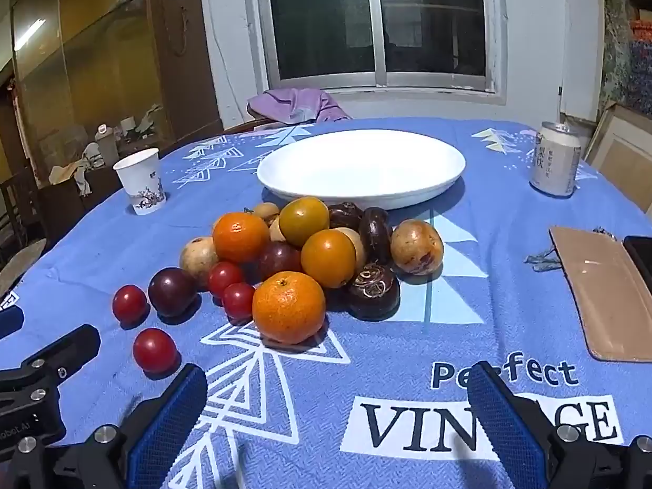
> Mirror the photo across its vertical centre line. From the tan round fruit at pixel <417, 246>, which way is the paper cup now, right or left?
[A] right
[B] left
A
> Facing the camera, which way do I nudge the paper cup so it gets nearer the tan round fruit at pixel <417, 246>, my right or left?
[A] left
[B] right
A
